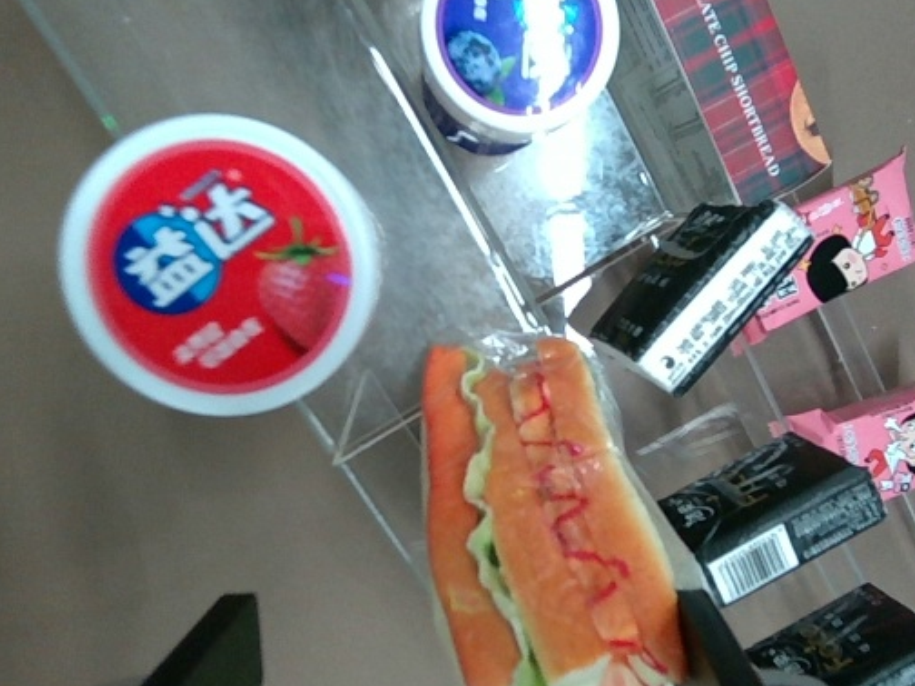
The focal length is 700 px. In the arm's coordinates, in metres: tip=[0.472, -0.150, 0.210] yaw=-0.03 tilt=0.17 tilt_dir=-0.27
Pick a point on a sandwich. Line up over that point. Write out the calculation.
Sandwich: pixel (547, 541)
Where the gripper would land: (470, 598)
Offset right in the image ≈ 0.014 m
Offset up in the image ≈ 0.017 m
Image right, in the arm's axes = (cos(yaw), sin(yaw)) = (cos(-0.03), sin(-0.03)) = (1.000, -0.030)
Image up, in the arm's axes = (-sin(yaw), cos(yaw)) = (0.030, 1.000)
Move = offset right × image right + offset up × image up = 0.014 × (1.000, -0.030) + 0.017 × (0.030, 1.000) = (0.015, 0.017) m
Goal = tip + move = (0.472, -0.150) + (0.015, 0.017) = (0.487, -0.133) m
Distance to move = √(0.015² + 0.017²) = 0.023 m
Lined up to begin with (within 0.02 m)? 0.023 ≥ 0.02, so no
